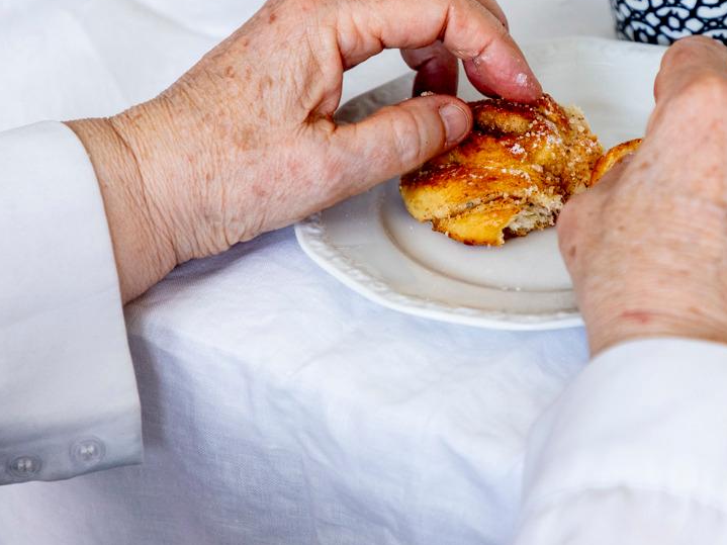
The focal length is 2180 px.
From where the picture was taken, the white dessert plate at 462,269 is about 0.711 metres away.
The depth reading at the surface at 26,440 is 0.703 metres.
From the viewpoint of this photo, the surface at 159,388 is 0.720 metres away.
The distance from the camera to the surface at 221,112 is 0.723 metres.
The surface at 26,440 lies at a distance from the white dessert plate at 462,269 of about 0.151 metres.
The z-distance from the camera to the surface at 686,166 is 0.662 metres.
